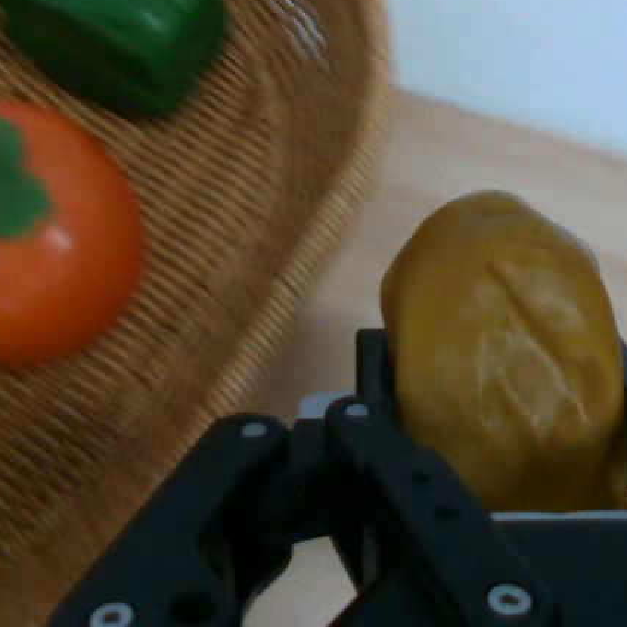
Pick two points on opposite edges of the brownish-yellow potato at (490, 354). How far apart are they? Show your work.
Actual size ≈ 4.0 cm
Endpoints: (392, 362), (620, 344)
Apparent size = √((620 - 392)² + (362 - 344)²) = 229 px
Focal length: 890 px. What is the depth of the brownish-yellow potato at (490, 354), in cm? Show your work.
Depth = focal length × actual size / apparent size = 890 × 4.0 / 229 = 15.5 cm
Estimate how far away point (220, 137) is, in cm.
36.3
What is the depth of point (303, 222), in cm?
33.5
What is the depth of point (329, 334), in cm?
33.6
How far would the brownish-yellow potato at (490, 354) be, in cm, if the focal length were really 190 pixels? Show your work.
Depth = focal length × actual size / apparent size = 190 × 4.0 / 229 = 3.3 cm
